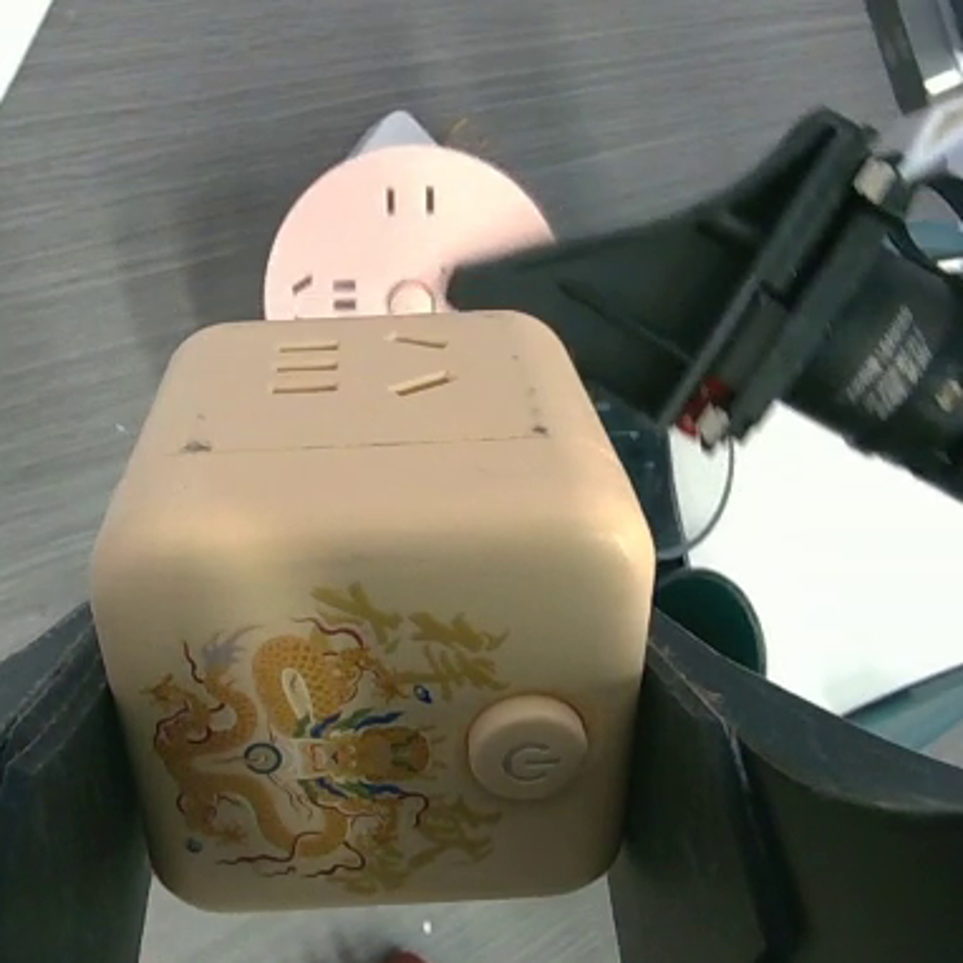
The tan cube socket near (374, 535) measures 0.054 m across.
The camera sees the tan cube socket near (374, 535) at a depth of 0.092 m.
